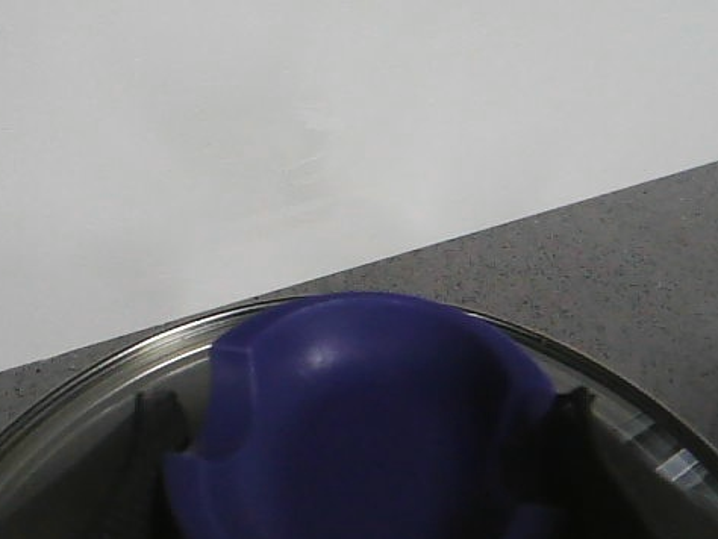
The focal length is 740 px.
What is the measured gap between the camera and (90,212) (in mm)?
369

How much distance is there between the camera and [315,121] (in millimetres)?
399

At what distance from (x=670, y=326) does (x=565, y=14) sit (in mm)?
191

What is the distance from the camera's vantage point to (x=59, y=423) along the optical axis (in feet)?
0.539

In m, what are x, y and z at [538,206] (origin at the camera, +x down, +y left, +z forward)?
(-0.044, -0.125, 0.518)

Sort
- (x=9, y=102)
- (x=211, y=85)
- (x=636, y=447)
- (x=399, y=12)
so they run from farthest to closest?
(x=399, y=12), (x=211, y=85), (x=9, y=102), (x=636, y=447)

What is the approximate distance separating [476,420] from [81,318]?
0.323 m

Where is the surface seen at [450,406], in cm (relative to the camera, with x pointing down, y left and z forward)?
(2.3, -1.5, 12.4)

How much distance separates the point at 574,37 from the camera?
44.8 cm

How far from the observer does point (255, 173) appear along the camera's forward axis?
15.76 inches

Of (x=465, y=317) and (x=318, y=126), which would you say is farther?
(x=318, y=126)

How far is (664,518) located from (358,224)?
375 millimetres

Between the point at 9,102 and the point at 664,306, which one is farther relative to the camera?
the point at 664,306

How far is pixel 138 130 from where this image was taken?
0.355 metres

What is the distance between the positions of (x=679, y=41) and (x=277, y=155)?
0.926 feet

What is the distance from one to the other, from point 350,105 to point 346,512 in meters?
0.316

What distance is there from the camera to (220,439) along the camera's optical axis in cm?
11.1

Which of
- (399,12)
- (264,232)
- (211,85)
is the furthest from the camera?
(264,232)

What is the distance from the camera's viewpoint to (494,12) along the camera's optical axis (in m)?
0.412

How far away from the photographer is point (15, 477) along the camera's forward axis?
0.504 ft

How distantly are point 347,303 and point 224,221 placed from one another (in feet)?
0.947

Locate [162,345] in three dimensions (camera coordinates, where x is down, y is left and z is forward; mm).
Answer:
(19, 48, 184)

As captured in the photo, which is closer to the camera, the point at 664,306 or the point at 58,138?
the point at 58,138
